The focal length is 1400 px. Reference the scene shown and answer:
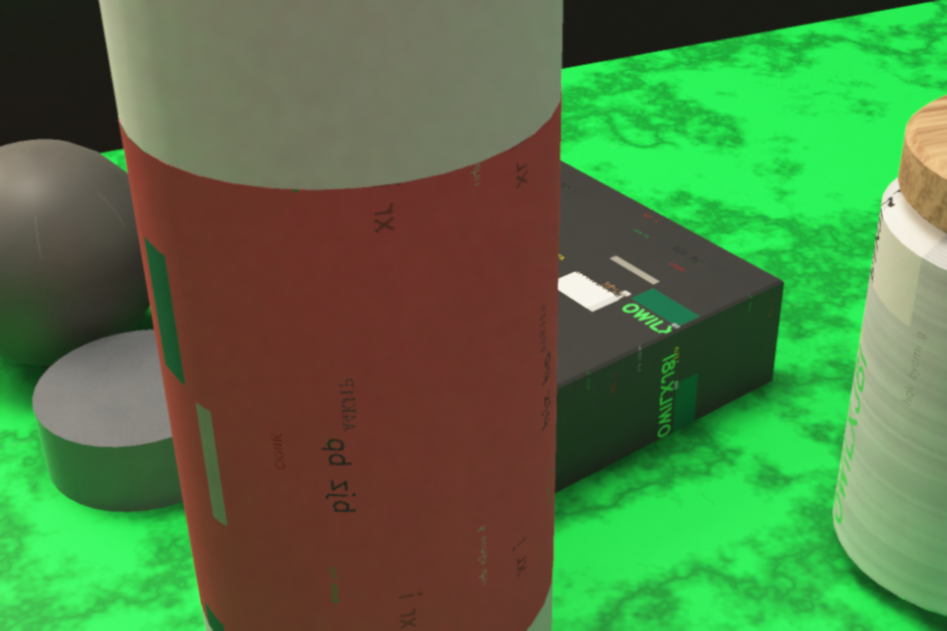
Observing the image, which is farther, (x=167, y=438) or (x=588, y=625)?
(x=167, y=438)

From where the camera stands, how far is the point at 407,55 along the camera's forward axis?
0.663 feet

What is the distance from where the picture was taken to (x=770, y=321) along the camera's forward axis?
40.9 cm

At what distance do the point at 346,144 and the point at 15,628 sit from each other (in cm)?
19.4

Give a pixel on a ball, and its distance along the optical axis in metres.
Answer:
(65, 251), 0.397 metres

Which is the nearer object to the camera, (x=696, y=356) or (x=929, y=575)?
(x=929, y=575)

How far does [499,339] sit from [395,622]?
6.0 centimetres

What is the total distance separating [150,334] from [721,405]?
0.169 meters

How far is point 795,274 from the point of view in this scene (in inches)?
18.73

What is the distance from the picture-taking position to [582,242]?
16.69 inches

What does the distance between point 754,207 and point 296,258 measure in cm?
32.7

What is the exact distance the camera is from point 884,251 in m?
0.311

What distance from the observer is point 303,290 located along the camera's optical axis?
221 millimetres

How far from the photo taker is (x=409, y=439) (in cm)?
23.9

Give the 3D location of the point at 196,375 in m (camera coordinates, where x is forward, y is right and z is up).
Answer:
(0.241, -0.048, -0.010)

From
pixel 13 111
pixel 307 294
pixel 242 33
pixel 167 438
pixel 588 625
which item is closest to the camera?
pixel 242 33

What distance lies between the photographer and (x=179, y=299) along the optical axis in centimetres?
23.5

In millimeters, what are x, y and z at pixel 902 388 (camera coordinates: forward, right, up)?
(314, 96, -16)
